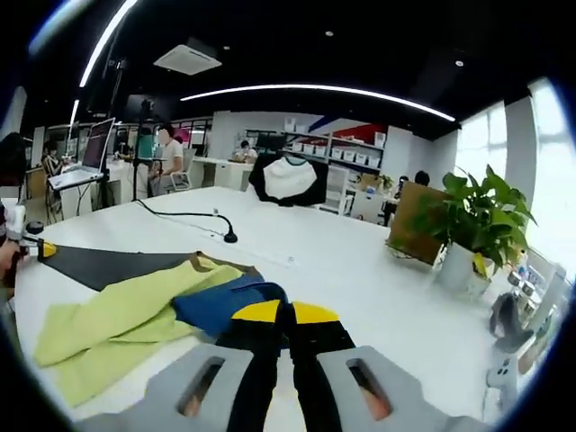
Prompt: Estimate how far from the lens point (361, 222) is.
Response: 0.90 m

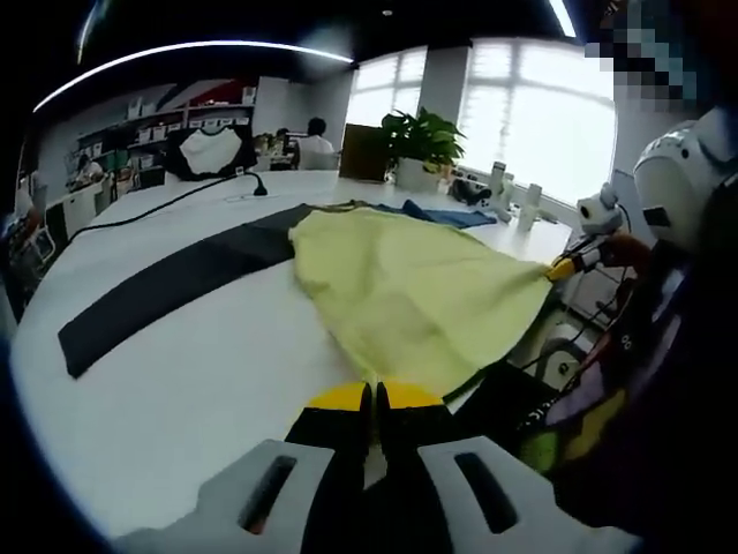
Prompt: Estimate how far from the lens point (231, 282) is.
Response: 0.20 m

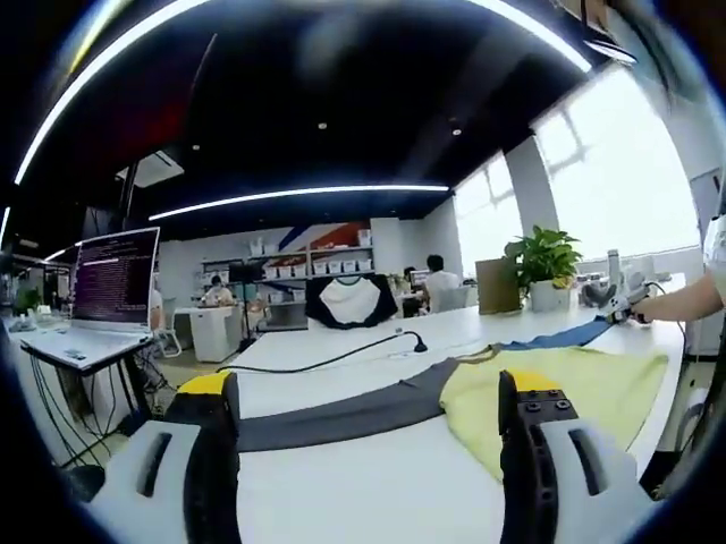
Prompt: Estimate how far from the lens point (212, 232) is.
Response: 5.07 m

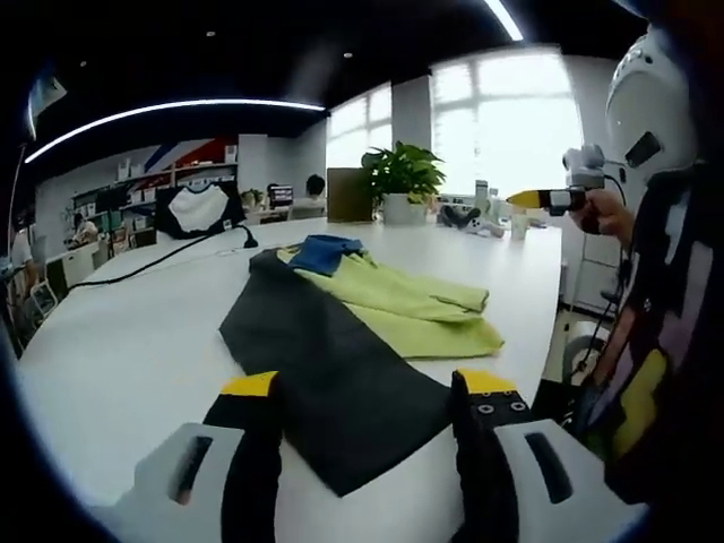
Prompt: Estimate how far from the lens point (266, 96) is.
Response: 2.92 m

